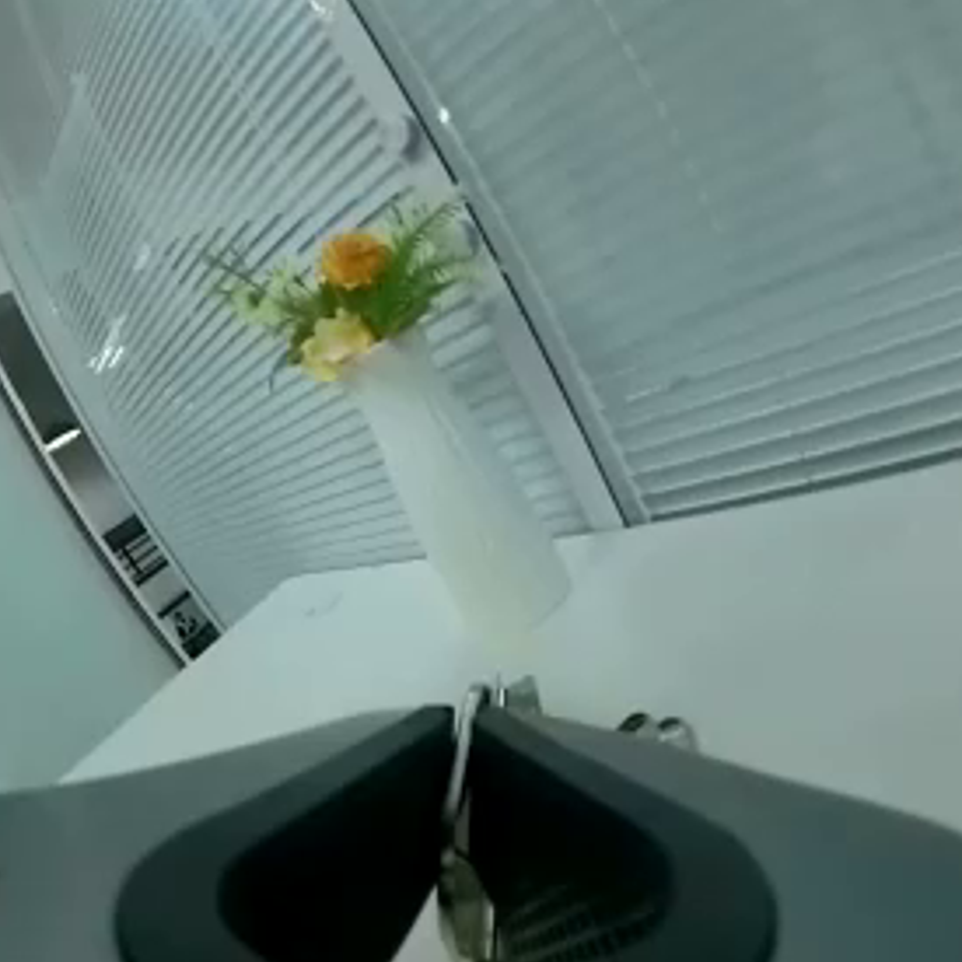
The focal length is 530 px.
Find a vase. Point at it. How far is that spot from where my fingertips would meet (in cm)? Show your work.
Where the fingertips would meet: at (424, 701), depth: about 10.7 cm
Vase: at (491, 550), depth: about 38.6 cm
Ahead = object depth - fingertip depth = 38.6 - 10.7 = 27.9 cm
Right of the fingertips: about 3.3 cm
Down from the fingertips: about 2.0 cm
Total distance = sqrt(ahead^2 + right^2 + down^2) = sqrt(27.9^2 + 3.3^2 + 2.0^2) = 28.2 cm
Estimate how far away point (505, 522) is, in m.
0.388
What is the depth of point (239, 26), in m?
0.431
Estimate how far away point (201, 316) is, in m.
0.679
